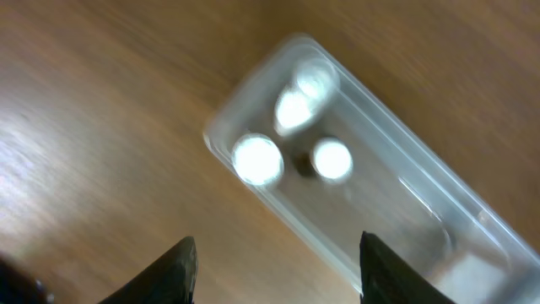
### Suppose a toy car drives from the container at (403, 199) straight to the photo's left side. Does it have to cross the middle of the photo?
yes

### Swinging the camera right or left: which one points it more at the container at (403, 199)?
right

